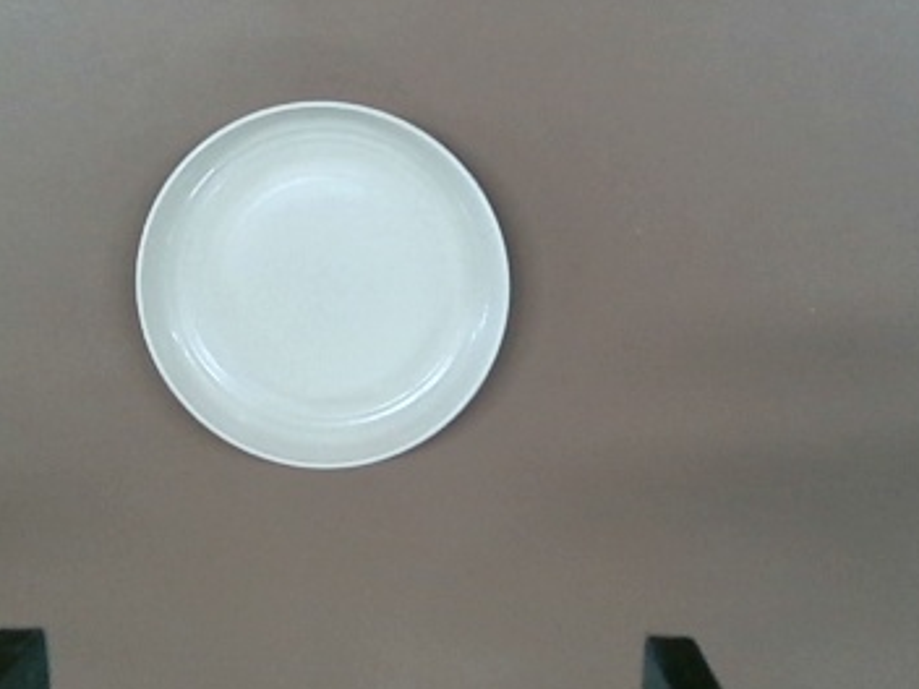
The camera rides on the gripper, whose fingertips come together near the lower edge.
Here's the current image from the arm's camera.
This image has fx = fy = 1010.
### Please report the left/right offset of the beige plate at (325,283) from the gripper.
3.8 cm left

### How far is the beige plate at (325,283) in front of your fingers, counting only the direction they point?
39.7 cm

